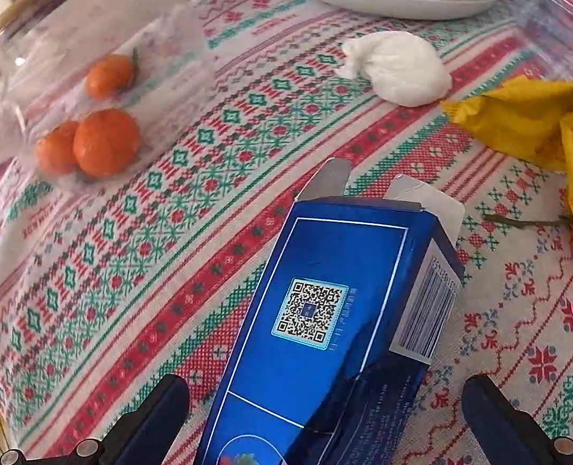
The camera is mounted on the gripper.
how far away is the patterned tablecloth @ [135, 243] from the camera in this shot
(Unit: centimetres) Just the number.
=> 15.1
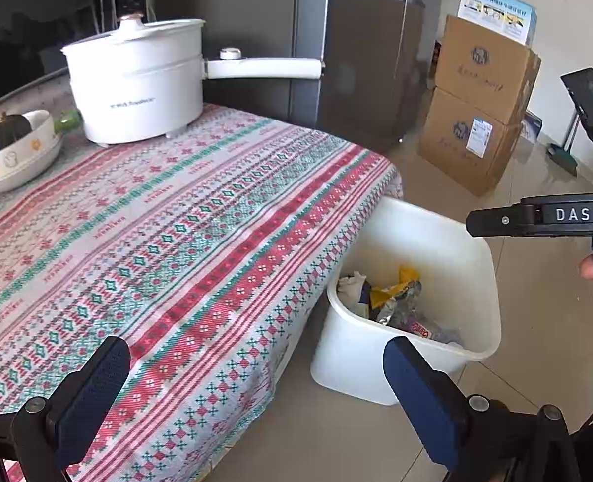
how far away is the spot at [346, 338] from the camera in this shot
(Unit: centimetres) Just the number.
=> 33.1
